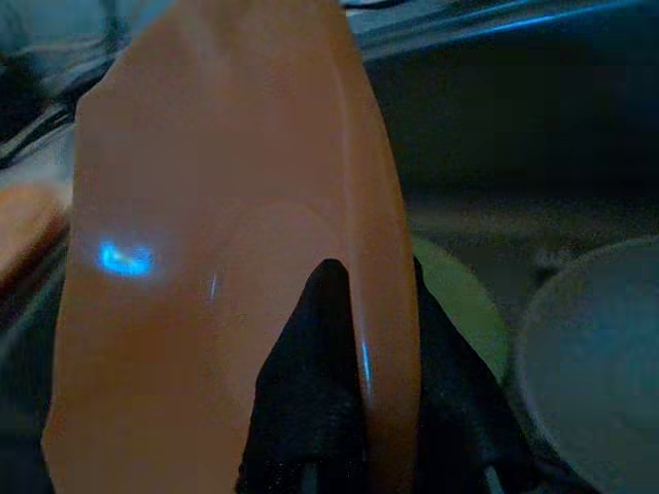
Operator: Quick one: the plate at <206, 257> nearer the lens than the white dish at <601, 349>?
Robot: Yep.
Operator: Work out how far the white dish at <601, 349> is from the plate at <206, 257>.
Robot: Just about 0.252 m.
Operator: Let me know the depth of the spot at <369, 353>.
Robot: The camera is 0.060 m from the spot at <369, 353>.
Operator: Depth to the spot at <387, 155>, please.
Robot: The depth is 0.069 m.
